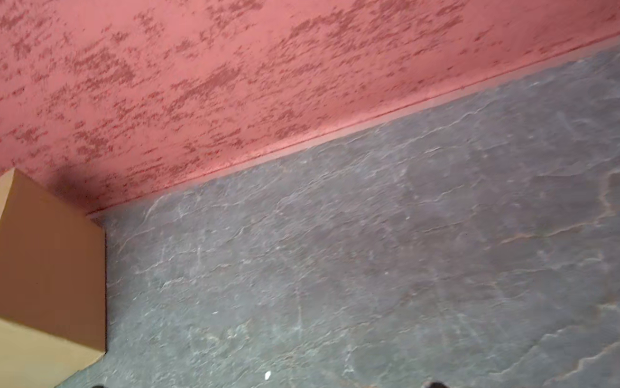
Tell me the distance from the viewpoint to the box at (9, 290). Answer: About 29.5 centimeters
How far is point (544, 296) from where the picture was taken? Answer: About 27.7 centimeters
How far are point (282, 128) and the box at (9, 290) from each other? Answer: About 38.6 centimeters
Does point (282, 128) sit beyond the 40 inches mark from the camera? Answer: No
